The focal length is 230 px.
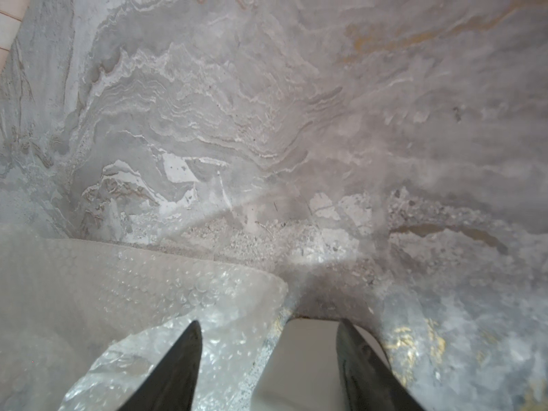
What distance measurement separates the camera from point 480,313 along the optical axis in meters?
0.098

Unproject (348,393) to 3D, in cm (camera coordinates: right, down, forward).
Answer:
(2.6, 6.2, 8.2)

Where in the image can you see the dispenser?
(297, 355)

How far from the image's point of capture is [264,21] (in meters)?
0.121

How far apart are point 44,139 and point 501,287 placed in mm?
420

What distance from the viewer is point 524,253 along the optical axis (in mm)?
88

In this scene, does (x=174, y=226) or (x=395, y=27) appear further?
(x=174, y=226)

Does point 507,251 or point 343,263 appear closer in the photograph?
point 507,251

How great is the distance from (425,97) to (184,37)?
0.145 meters

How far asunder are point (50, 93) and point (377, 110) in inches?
13.07

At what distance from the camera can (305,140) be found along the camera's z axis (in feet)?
0.397

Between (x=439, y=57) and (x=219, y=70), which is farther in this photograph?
(x=219, y=70)

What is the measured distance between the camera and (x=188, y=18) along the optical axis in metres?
0.144

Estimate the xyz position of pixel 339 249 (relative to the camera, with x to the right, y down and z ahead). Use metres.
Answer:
(0.034, 0.022, 0.122)

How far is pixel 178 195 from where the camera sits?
0.174 m

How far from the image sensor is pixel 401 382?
11.8cm

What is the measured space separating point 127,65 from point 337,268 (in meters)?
0.207

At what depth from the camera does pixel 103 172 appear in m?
0.219
